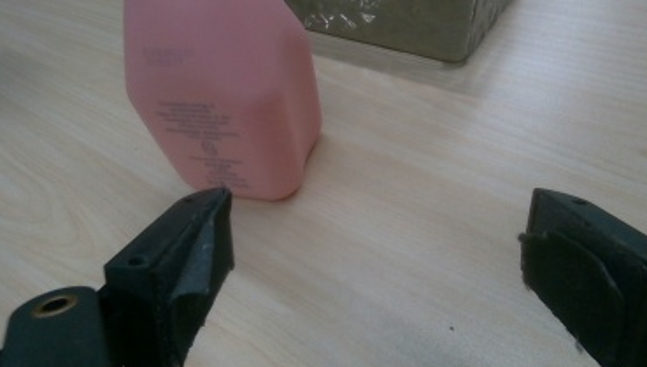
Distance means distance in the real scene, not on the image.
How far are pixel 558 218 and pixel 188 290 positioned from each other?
0.262 ft

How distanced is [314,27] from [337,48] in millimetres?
27

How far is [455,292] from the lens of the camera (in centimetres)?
15.7

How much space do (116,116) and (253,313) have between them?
0.19m

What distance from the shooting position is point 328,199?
0.20 metres

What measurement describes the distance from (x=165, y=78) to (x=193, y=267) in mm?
98

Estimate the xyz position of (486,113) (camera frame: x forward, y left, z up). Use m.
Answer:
(0.223, -0.098, 0.042)

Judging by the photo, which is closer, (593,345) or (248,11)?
(593,345)

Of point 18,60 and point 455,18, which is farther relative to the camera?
point 18,60

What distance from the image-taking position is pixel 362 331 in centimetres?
15.3

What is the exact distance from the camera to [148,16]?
138mm

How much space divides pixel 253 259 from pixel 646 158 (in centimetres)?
20.4

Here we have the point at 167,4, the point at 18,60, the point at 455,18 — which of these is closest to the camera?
the point at 167,4

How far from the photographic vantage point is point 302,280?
17.1cm

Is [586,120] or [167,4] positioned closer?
[167,4]

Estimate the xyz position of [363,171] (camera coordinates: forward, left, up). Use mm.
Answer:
(208, -22, 7)

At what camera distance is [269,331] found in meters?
0.16

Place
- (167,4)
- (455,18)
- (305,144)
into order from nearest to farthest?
1. (167,4)
2. (305,144)
3. (455,18)

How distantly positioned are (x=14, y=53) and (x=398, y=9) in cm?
34.8

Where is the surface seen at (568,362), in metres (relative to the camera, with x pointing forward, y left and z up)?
(0.134, -0.090, -0.065)

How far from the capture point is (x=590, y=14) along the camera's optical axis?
277 mm

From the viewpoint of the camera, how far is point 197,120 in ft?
0.53

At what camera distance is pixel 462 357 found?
14.1cm
